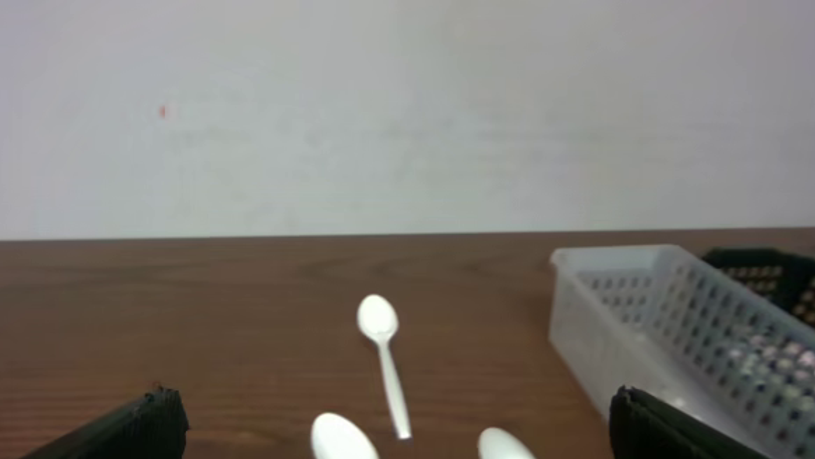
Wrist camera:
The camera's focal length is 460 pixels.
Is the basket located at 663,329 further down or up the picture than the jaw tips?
Up

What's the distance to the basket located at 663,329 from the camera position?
42.4 cm

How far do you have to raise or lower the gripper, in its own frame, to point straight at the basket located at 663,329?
Down 17.9 cm

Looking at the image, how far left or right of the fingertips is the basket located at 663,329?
Right 25.6 cm

